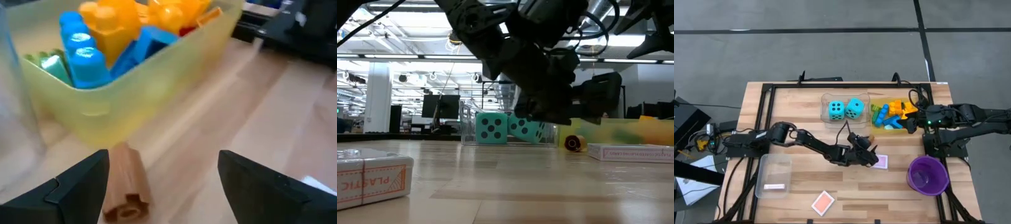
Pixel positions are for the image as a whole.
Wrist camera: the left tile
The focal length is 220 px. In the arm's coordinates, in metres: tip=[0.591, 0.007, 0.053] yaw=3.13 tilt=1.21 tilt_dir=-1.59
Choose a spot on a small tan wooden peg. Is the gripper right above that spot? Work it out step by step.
Small tan wooden peg: pixel (126, 184)
Where the gripper would land: (158, 211)
Gap right in the image ≈ -0.021 m
Gap up in the image ≈ 0.002 m
Image right, in the arm's axes = (cos(yaw), sin(yaw)) = (cos(3.13), sin(3.13)) = (-1.000, 0.012)
Image up, in the arm's axes = (-sin(yaw), cos(yaw)) = (-0.012, -1.000)
Move = gap right * image right + gap up * image up = -0.021 * (-1.000, 0.012) + 0.002 * (-0.012, -1.000) = (0.021, -0.002) m
New position = tip + move = (0.591, 0.007) + (0.021, -0.002) = (0.612, 0.005) m
Distance to move = sqrt(0.021^2 + (-0.002)^2) = 0.021 m
Lined up (within 0.02 m)? 0.021 >= 0.02, so no
